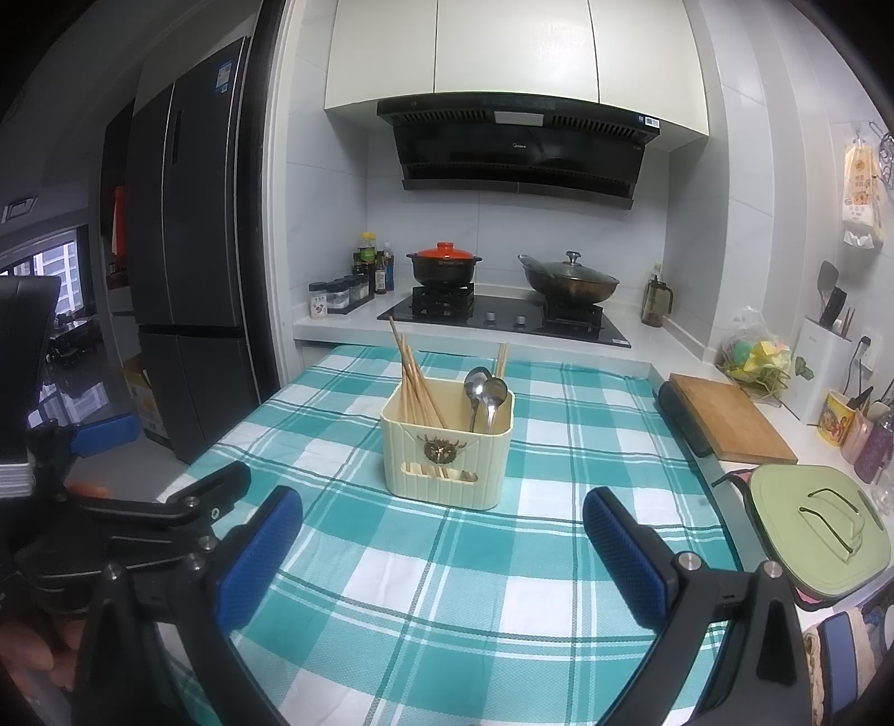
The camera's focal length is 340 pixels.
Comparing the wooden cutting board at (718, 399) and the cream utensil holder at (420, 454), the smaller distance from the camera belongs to the cream utensil holder.
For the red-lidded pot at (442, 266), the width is 20.0 centimeters.
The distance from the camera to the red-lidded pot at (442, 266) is 102.2 centimeters.
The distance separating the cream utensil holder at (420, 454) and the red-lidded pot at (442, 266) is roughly 76.7 centimeters.
